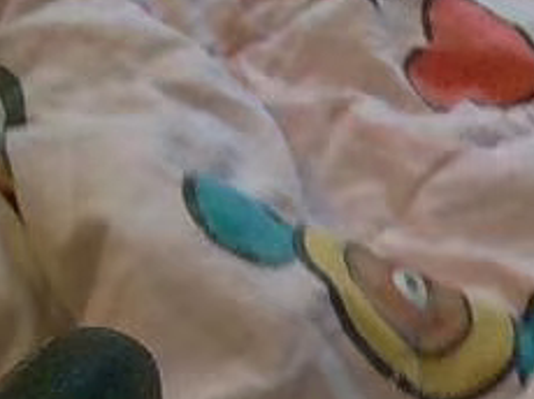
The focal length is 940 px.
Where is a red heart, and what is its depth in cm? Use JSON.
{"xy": [481, 59], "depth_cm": 43.2}
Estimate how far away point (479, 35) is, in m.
0.439
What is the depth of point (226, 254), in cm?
25.7
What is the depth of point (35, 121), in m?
0.326
